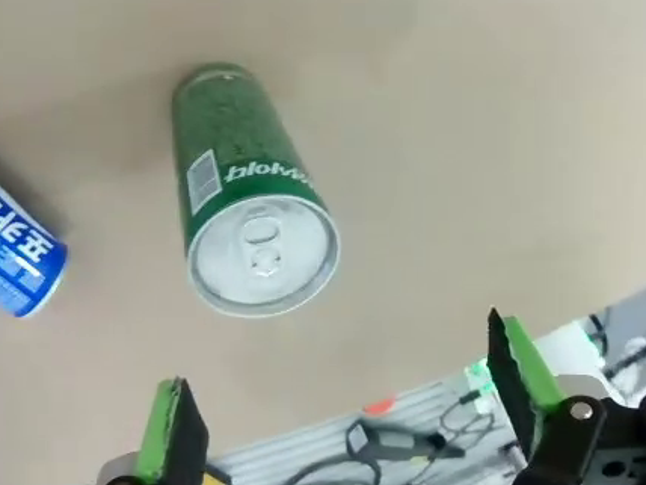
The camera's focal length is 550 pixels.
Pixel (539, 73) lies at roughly 31.9 centimeters from the camera.
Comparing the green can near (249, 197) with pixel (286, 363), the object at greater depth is pixel (286, 363).
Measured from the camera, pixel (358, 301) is 40.5 centimeters away.
